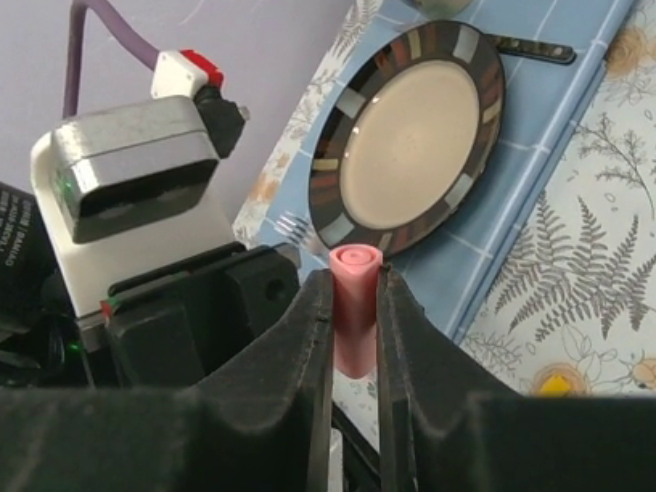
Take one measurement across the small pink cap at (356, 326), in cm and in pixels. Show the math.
Actual span: about 3.2 cm
Endpoints: (356, 245), (356, 378)
Apparent span = 378 - 245 = 133 px
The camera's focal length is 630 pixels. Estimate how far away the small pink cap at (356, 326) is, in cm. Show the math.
Depth = focal length * actual span / apparent span = 630 * 3.2 / 133 = 15.2 cm
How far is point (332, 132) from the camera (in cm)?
61.9
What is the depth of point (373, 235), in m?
0.526
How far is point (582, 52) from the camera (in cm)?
45.8
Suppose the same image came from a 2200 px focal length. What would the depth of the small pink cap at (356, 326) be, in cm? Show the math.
Depth = focal length * actual span / apparent span = 2200 * 3.2 / 133 = 52.9 cm
